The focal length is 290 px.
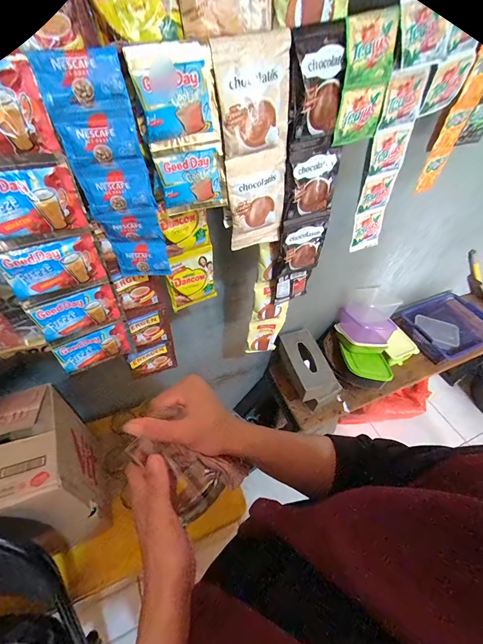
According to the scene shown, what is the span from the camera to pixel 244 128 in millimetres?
363

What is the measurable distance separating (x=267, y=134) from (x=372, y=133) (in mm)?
193

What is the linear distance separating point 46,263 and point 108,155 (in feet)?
0.54

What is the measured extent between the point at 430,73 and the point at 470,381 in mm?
1691

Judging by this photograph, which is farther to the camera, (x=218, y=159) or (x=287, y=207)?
(x=287, y=207)

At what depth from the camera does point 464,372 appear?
1636 mm

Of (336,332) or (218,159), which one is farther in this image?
(336,332)

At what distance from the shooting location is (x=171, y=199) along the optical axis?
1.273 feet

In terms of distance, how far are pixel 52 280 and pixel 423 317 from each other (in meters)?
1.37

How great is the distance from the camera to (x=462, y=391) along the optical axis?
5.278 feet

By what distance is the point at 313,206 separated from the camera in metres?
0.49

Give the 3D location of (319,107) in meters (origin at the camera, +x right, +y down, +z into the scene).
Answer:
(0.102, -0.281, 0.380)

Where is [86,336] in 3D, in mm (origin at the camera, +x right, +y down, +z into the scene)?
(-263, 24, 492)

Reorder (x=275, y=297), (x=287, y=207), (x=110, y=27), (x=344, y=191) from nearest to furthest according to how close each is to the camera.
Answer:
(x=110, y=27) → (x=287, y=207) → (x=275, y=297) → (x=344, y=191)

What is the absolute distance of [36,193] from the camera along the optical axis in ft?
1.06

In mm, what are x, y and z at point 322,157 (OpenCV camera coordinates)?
(123, -249, 439)

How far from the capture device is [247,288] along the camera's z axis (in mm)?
821

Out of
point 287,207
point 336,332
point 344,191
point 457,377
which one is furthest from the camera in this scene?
point 457,377

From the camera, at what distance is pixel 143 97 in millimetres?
304

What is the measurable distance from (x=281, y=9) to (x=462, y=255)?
5.097ft

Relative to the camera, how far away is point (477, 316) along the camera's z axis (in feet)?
4.13

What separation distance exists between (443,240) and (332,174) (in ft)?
3.93
